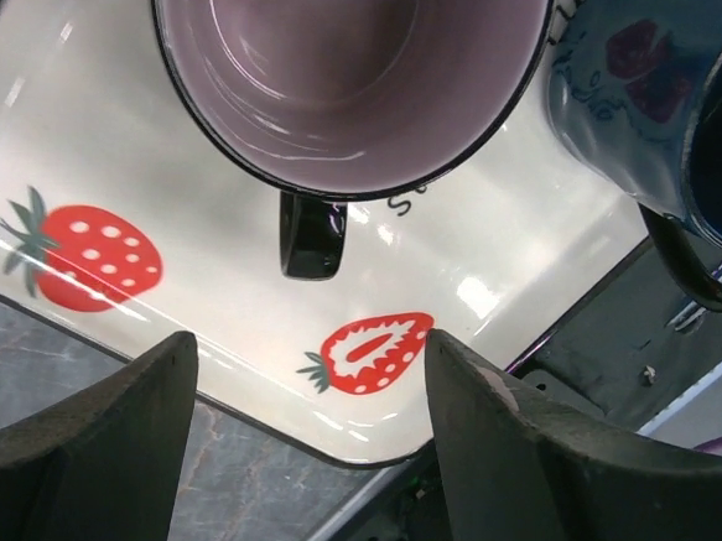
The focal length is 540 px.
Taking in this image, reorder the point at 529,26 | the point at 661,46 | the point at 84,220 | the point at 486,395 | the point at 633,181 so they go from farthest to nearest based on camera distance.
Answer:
the point at 84,220 > the point at 633,181 > the point at 661,46 > the point at 529,26 > the point at 486,395

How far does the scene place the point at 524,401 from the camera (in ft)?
0.320

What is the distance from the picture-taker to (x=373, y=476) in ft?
1.044

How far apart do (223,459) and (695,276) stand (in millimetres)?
239

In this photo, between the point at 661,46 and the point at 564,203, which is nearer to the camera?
the point at 661,46

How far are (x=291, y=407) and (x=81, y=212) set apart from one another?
136mm

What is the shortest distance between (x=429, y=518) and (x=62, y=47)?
28.1cm

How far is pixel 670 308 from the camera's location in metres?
0.291

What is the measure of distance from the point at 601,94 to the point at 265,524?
0.287 metres

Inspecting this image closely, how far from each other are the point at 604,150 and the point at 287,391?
175mm

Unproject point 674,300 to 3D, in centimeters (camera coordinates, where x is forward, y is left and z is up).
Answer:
(28.9, -16.1, -1.5)

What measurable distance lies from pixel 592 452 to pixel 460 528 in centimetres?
5.7

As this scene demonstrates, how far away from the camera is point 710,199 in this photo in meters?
0.193

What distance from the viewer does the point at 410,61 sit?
0.179 meters

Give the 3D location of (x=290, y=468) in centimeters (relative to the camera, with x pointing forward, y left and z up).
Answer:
(30.1, 4.1, -11.3)

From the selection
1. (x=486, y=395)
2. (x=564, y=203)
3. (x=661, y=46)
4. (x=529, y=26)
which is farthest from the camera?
(x=564, y=203)

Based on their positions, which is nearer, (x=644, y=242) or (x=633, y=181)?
(x=633, y=181)

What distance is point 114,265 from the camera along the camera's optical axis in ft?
0.715

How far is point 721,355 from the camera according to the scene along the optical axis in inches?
12.57

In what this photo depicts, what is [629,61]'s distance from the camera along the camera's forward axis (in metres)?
0.171

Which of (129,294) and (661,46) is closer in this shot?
(661,46)

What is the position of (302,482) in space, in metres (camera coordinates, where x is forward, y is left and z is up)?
(0.309, 0.034, -0.123)

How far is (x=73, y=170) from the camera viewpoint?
196 mm
